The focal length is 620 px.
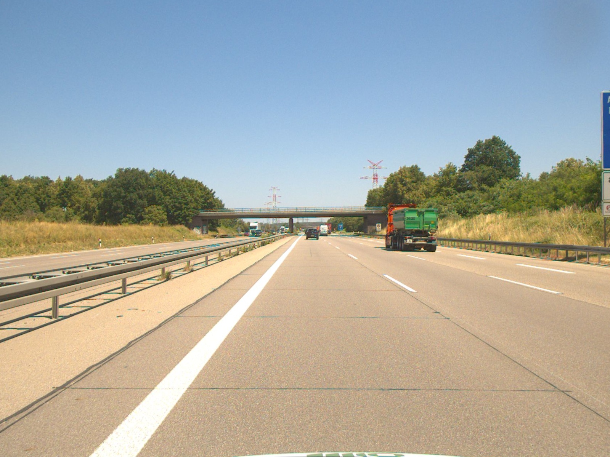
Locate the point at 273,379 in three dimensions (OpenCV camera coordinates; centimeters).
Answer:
(-31, 146, 628)

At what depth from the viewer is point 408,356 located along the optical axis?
7.52 meters

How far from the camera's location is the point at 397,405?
5.38 meters

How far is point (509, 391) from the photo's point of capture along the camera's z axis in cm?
578

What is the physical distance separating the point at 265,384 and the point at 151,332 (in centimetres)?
354

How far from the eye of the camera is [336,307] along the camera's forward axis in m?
12.1

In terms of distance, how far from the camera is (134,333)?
8.97 m

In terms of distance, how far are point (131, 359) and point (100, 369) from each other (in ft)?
1.99

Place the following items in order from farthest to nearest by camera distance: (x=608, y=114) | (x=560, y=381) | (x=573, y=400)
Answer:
1. (x=608, y=114)
2. (x=560, y=381)
3. (x=573, y=400)

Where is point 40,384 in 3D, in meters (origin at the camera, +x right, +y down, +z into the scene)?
(-2.59, 1.46, 6.13)

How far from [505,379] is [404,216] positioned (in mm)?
40799

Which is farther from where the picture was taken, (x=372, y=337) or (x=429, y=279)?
(x=429, y=279)

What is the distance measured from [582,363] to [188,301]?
26.8 feet

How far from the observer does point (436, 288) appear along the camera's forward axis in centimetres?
1628

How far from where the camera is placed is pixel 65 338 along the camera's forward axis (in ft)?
28.6

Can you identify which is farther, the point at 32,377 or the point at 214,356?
the point at 214,356

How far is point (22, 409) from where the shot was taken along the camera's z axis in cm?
525

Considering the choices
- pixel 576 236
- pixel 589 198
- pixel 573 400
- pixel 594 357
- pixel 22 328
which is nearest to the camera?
pixel 573 400

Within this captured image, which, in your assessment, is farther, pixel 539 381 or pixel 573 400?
pixel 539 381

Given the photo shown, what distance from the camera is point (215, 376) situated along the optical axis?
654 cm

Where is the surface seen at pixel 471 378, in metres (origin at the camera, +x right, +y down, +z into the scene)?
(1.75, 1.50, 6.41)

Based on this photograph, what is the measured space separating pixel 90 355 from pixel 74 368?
2.17 ft

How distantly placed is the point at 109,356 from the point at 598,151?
31.8 m
